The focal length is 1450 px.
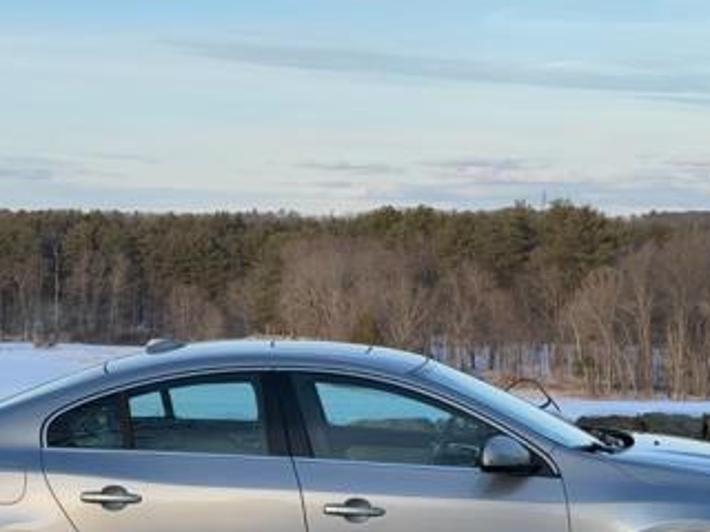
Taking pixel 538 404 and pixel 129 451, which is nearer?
pixel 129 451

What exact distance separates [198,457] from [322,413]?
22.4 inches

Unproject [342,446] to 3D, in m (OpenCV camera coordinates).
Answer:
(-0.05, 0.78, 6.22)

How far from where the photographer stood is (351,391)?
251 inches

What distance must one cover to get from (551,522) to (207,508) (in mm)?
1447

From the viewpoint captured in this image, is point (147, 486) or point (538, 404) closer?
point (147, 486)

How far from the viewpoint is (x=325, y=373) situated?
6389 millimetres

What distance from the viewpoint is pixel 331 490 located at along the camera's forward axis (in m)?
6.07

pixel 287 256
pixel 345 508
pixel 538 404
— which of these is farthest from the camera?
pixel 287 256

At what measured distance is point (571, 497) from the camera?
20.0ft

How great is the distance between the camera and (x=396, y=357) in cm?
679

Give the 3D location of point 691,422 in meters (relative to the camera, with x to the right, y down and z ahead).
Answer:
(2.38, 1.11, 10.25)

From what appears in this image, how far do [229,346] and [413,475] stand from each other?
1.17 metres

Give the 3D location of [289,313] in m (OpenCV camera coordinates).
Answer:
(-3.12, 2.29, 69.36)

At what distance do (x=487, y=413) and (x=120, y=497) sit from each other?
1617mm

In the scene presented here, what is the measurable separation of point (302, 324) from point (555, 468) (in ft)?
199

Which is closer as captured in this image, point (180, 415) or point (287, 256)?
point (180, 415)

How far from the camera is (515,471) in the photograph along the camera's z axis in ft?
20.0

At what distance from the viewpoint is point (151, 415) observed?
20.7ft

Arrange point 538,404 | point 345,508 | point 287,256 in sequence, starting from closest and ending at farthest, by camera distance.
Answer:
point 345,508, point 538,404, point 287,256

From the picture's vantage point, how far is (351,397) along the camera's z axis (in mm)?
6359

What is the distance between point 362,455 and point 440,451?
34cm

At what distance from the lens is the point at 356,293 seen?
73186 mm
